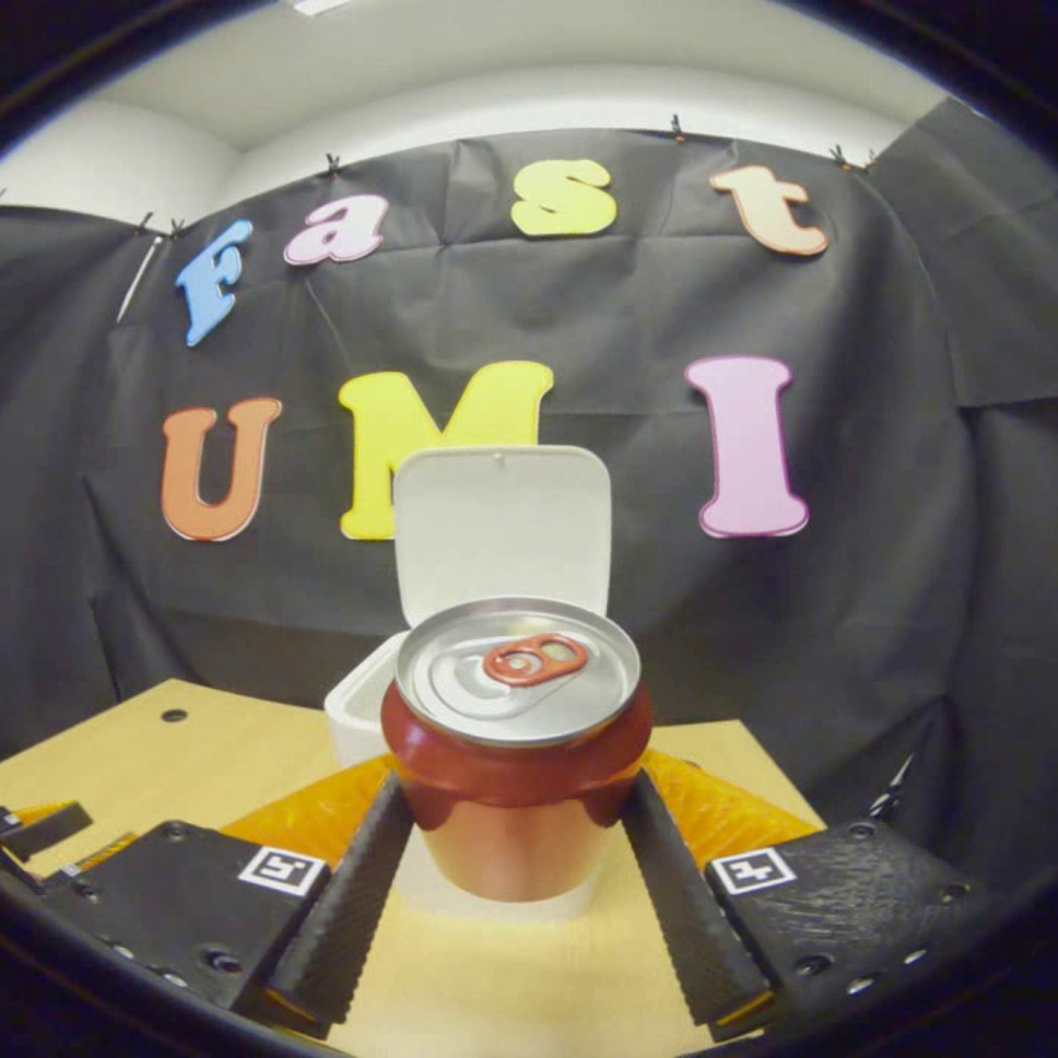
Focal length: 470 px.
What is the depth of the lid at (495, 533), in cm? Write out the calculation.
Physical size ≈ 19.1 cm
Opposite edges: (396, 537), (610, 529)
Apparent size = √((610 − 396)² + (537 − 529)²) = 214 px
Depth = focal length × physical size / apparent size = 470 × 19.1 / 214 = 41.9 cm
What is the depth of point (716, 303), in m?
0.62
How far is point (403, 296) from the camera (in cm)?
70.5
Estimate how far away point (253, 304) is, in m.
0.71
